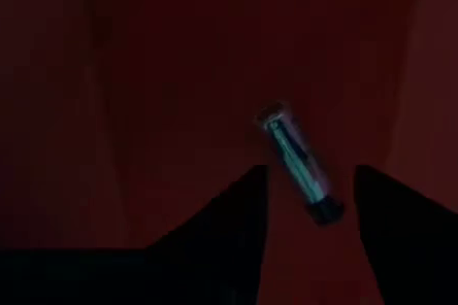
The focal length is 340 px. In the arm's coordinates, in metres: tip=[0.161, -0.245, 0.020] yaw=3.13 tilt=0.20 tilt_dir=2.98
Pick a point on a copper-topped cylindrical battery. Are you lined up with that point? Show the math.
Copper-topped cylindrical battery: at (275, 123)
Spot straight below the gripper: (299, 158)
Offset right in the picture ≈ -0.007 m
Offset up in the picture ≈ 0.014 m
Picture right, in the arm's axes = (cos(yaw), sin(yaw)) = (cos(3.13), sin(3.13)) = (-1.000, 0.012)
Picture up, in the arm's axes = (-sin(yaw), cos(yaw)) = (-0.012, -1.000)
Move = offset right × picture right + offset up × picture up = -0.007 × (-1.000, 0.012) + 0.014 × (-0.012, -1.000) = (0.007, -0.014) m
New position = tip + move = (0.161, -0.245) + (0.007, -0.014) = (0.168, -0.259) m
Distance to move = √(0.007² + (-0.014)²) = 0.016 m
Lined up (within 0.02 m)? 0.016 < 0.02, so yes
